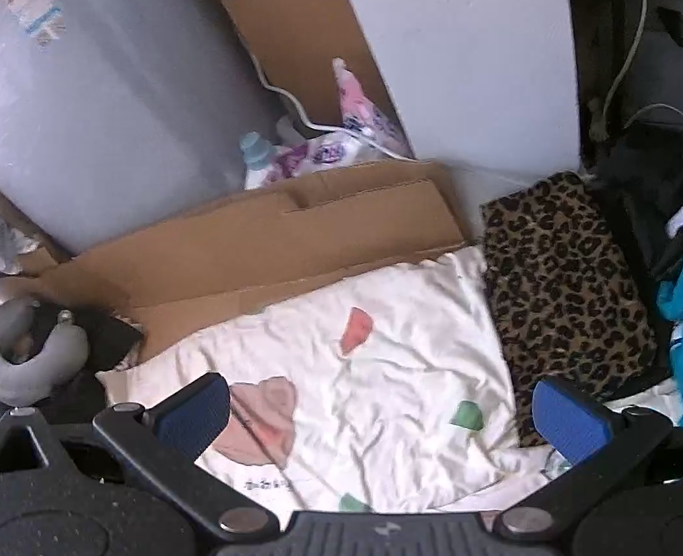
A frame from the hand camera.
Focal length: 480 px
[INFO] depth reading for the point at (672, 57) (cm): 57.8
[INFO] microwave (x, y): can't see any microwave
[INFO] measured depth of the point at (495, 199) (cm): 67.3
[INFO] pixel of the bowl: not in this picture
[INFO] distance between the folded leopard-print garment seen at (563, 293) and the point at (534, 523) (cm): 57.6
